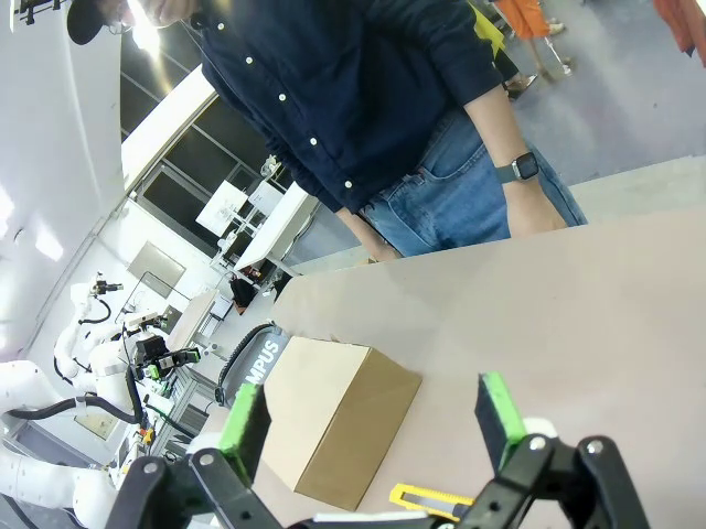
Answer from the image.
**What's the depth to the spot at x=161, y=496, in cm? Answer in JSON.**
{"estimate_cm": 8.5}

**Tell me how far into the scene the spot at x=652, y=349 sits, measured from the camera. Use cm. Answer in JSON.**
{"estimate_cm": 25.6}

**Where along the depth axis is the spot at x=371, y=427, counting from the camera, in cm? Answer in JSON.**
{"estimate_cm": 44.4}

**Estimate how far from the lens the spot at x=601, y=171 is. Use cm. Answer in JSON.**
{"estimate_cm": 148.8}

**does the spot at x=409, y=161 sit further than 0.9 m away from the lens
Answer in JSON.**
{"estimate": false}

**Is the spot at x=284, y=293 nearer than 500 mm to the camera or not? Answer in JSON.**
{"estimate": false}

